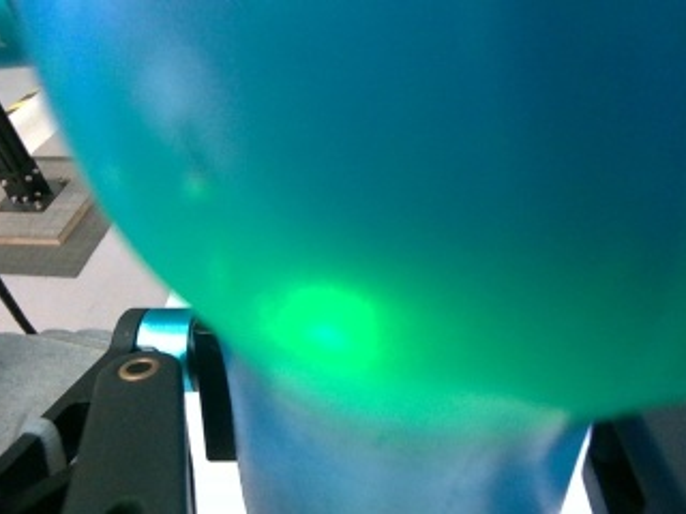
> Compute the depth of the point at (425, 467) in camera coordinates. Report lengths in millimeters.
about 65 mm
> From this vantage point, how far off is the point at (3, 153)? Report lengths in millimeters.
about 1285 mm
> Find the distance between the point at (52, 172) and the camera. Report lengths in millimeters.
about 1538 mm
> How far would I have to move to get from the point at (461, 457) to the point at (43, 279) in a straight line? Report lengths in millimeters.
about 1369 mm
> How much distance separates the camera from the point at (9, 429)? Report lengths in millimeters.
about 283 mm
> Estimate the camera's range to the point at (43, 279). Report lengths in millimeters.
about 1173 mm
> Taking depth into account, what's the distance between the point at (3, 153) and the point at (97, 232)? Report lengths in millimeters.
about 355 mm
